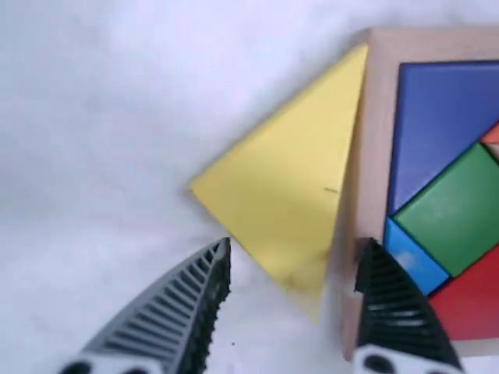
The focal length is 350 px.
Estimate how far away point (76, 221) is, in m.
0.123
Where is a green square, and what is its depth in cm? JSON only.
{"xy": [451, 217], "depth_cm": 12.2}
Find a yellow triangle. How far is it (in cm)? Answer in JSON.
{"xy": [273, 190], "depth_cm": 11.7}
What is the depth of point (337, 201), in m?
0.119
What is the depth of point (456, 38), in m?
0.103
